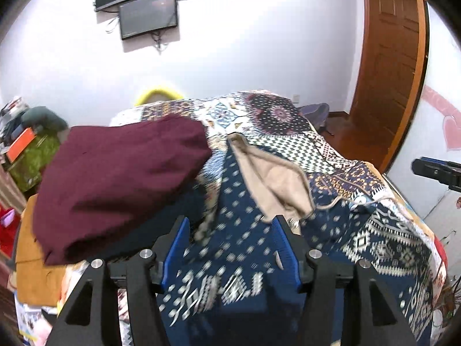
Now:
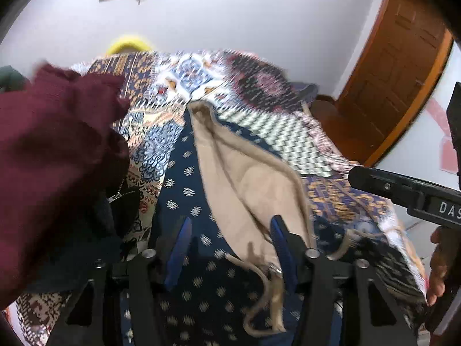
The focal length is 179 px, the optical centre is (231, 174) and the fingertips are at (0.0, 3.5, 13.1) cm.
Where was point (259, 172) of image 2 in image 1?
[277, 170]
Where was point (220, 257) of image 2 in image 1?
[258, 219]
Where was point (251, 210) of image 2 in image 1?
[274, 191]
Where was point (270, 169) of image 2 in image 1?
[284, 168]
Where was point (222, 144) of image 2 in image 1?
[253, 156]
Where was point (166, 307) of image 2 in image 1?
[226, 247]
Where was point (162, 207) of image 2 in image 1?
[222, 192]
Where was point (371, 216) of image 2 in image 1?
[366, 192]
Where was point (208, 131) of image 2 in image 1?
[242, 151]
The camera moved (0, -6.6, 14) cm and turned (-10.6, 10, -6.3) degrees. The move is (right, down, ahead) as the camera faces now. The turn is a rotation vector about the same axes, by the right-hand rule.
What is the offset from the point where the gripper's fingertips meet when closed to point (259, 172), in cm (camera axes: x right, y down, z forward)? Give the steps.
Same point in image 1: (277, 170)
Lens distortion: small
With the camera's turn undone = (277, 170) rotated by (10.6, -10, 6.3) degrees = (247, 140)
Parallax in y = 140 − 172 = -32 px
Pixels from centre = 140 − 174 = -34 px
Depth = (focal length × move down − pixels from centre × move ahead) / parallax = (179 × (-6.6) − (-34) × 14) / (-32) = (-1181.4 − (-476)) / (-32) = -705.4 / (-32) = 22.0 cm
Right of the camera = (x − centre x) × depth / focal length = (259 − 231) × 22.0 / 179 = 3.4 cm
Down from the camera = (y − centre y) × depth / focal length = (172 − 174) × 22.0 / 179 = -0.2 cm
From the fingertips = (right, down, depth) − fingertips = (3.4, -0.2, 22.0) − (0.0, 3.5, 13.1) = (3.4, -3.7, 8.9) cm
Would closing now pinch that exact spot? no
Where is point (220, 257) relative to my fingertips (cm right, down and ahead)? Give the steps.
Same point in image 1: (258, 219)
Lens distortion: small
With the camera's turn undone = (258, 219) rotated by (10.6, -10, 6.3) degrees = (223, 186)
Parallax in y = 186 − 257 = -71 px
Pixels from centre = 186 − 174 = 12 px
Depth = (focal length × move down − pixels from centre × move ahead) / parallax = (179 × (-6.6) − 12 × 14) / (-71) = (-1181.4 − 168) / (-71) = -1349.4 / (-71) = 19.0 cm
Right of the camera ≈ -1.2 cm
Down from the camera ≈ 9.6 cm
From the fingertips = (right, down, depth) − fingertips = (-1.2, 9.6, 19.0) − (0.0, 3.5, 13.1) = (-1.2, 6.1, 5.9) cm
Would closing now pinch that exact spot? no
